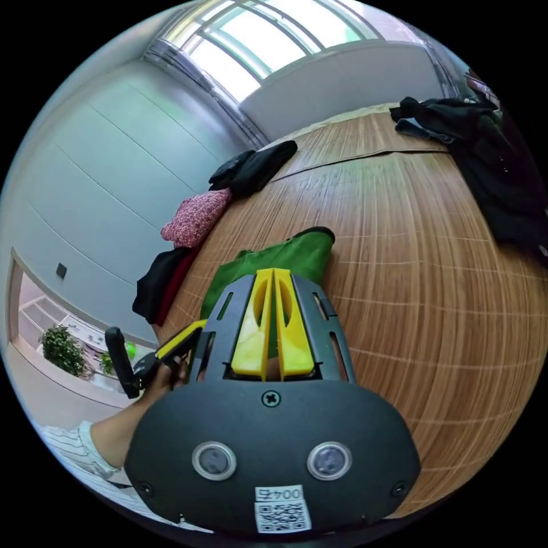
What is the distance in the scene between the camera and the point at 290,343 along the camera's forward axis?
0.070 meters

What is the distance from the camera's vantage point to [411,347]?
0.487 feet

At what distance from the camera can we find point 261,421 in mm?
39

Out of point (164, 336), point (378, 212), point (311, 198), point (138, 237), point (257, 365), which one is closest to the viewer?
point (257, 365)

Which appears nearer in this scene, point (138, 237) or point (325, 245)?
point (325, 245)

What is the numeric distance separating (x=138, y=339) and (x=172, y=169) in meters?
1.895

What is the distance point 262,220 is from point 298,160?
0.406m

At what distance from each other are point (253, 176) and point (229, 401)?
0.806 metres

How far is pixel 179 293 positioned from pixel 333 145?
963 mm

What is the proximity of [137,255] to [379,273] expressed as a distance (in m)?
1.838

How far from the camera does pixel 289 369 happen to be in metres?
0.060

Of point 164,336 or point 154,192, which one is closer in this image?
point 164,336

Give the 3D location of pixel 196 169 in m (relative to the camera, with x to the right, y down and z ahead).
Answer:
(-0.968, -1.346, 1.544)

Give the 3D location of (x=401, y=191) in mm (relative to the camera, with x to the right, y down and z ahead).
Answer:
(274, -192, 253)

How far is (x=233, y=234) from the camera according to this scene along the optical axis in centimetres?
59.5

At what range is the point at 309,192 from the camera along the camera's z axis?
0.439 meters

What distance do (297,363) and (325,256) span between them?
0.713 feet

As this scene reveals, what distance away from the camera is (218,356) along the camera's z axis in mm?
64

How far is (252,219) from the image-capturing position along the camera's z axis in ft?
1.837

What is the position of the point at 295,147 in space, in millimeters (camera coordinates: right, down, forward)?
(108, -728, 705)

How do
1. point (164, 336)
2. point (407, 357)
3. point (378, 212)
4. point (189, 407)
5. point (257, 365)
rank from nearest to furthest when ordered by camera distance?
point (189, 407), point (257, 365), point (407, 357), point (378, 212), point (164, 336)

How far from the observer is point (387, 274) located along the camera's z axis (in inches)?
8.37

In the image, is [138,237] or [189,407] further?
[138,237]
